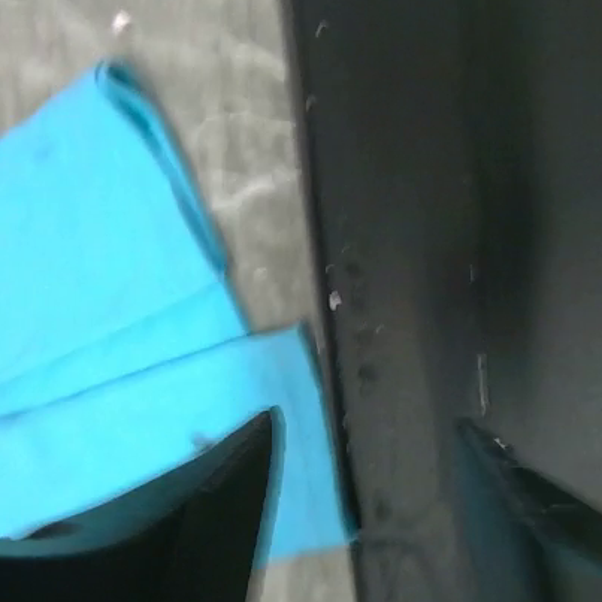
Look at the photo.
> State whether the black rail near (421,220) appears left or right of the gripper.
right
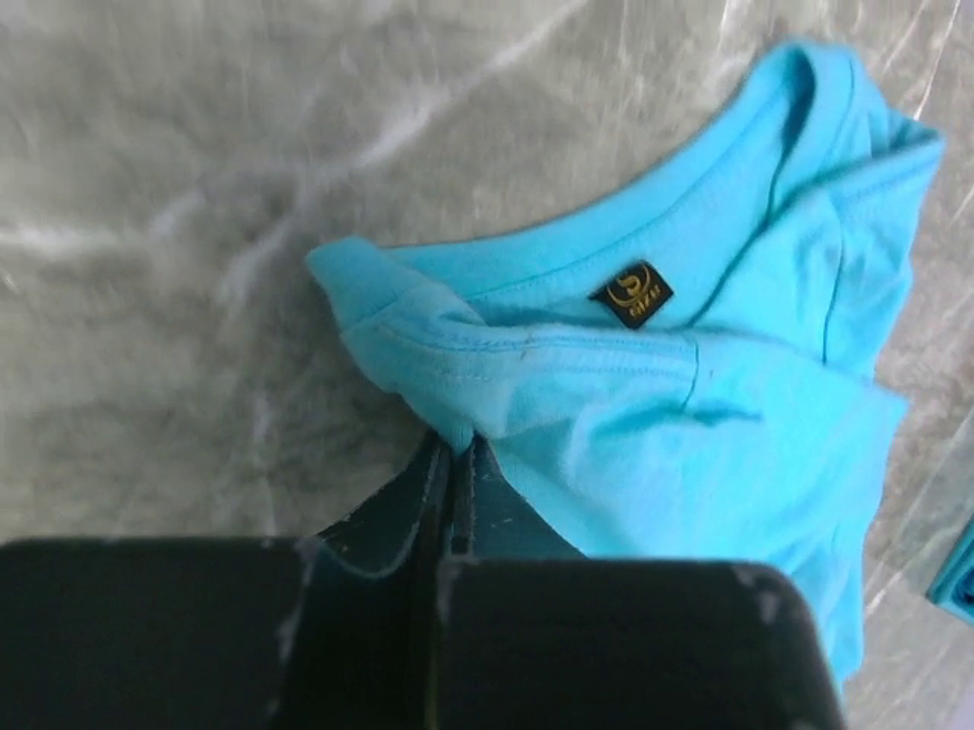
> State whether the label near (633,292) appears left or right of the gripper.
right
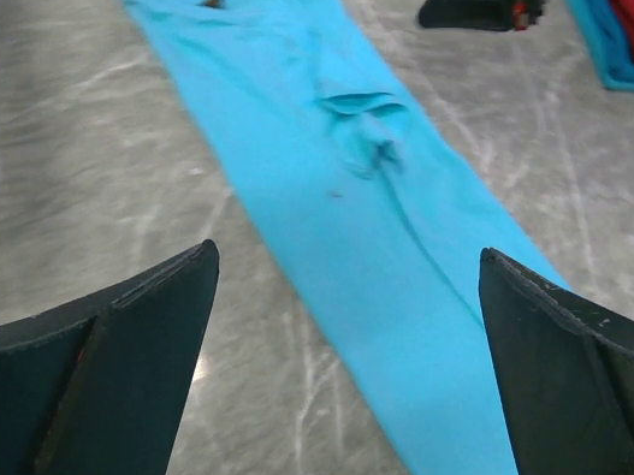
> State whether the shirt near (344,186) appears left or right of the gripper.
left
